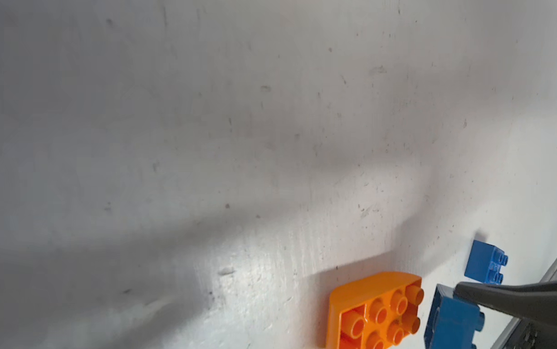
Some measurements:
Give me the difference in range between pixel (393, 264) and pixel (293, 40), the first being farther.
Options: 3.2 cm | 5.6 cm
-> 5.6 cm
Roughly how far is pixel (476, 9) from pixel (393, 264) in the actual scene?
Options: 17.3 cm | 8.2 cm
-> 17.3 cm
Work out how far pixel (61, 259) is from the camera's viewpoint.
Options: 9.4 cm | 13.6 cm
-> 9.4 cm
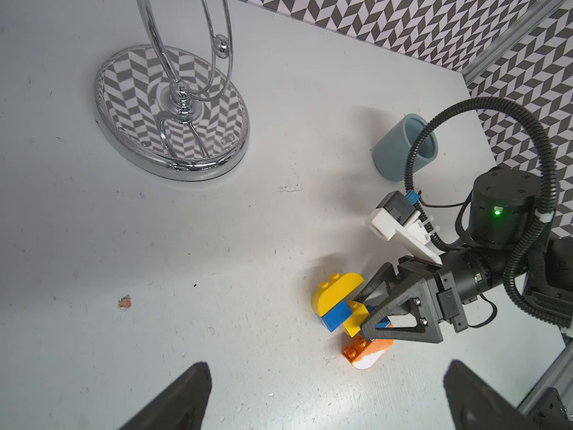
Roughly how far is pixel (407, 354) from pixel (478, 190) in the actual scene?
Options: 40.7 cm | 7.1 cm | 12.7 cm | 22.8 cm
-> 22.8 cm
Work out how far pixel (185, 279) is from the camera's viewpoint.
Options: 14.7 cm | 25.2 cm | 43.0 cm
-> 25.2 cm
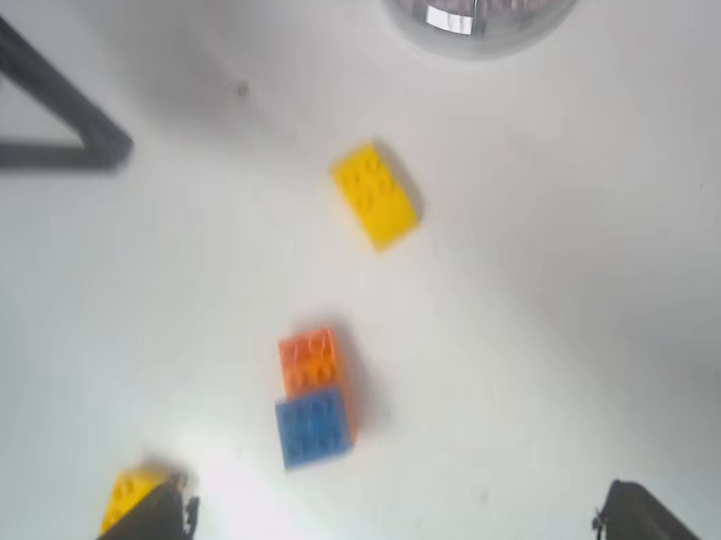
Roughly how far is pixel (605, 456) from pixel (146, 130) in the actual scene?
Options: 93.7 cm | 56.9 cm | 34.5 cm | 154.5 cm
-> 34.5 cm
Work out how far pixel (185, 385) is from the camera's viewpoint.
Options: 122.6 cm | 75.6 cm | 28.8 cm | 46.7 cm
-> 28.8 cm
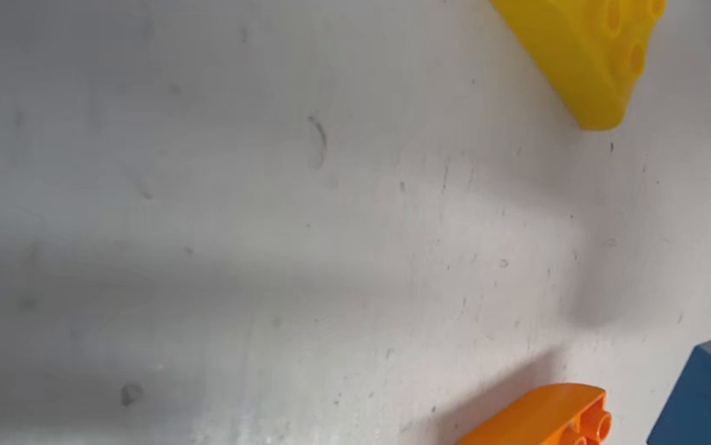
Roughly how far is pixel (622, 423) from pixel (370, 232) in the actual scene?
Options: 31.6 cm | 18.6 cm
-> 18.6 cm
Work out how far pixel (370, 232) is from the camera's viewpoint.
Options: 12.5 cm | 6.3 cm | 24.8 cm
-> 12.5 cm
